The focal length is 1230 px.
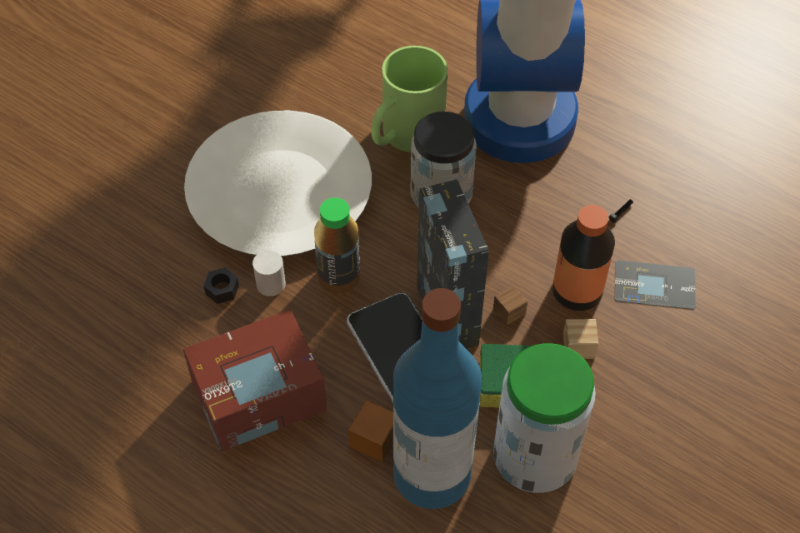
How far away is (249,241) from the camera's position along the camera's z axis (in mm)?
1348

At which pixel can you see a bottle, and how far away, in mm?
(337, 247), 1259 mm

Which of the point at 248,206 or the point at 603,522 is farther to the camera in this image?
the point at 248,206

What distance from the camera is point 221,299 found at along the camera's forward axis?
1.31m

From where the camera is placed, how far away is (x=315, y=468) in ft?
3.96

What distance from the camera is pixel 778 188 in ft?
4.63

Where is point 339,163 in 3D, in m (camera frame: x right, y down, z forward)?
(-0.070, -0.119, 1.419)

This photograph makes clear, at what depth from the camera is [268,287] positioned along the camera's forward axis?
131.2cm

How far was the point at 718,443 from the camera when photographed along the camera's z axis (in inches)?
48.24

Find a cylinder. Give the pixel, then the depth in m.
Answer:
[269,273], 1.292 m

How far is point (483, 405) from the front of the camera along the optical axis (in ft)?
4.08

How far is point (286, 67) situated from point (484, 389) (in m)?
0.52

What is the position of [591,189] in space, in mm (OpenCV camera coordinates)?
(219, -88, 1411)

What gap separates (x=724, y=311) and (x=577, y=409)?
1.041ft

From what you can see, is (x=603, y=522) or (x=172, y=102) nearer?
(x=603, y=522)

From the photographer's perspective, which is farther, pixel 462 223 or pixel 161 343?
pixel 161 343

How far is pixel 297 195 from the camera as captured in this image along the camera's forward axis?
55.10 inches

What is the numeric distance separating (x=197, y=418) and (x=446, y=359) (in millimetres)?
350

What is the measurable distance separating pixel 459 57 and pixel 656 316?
431 millimetres
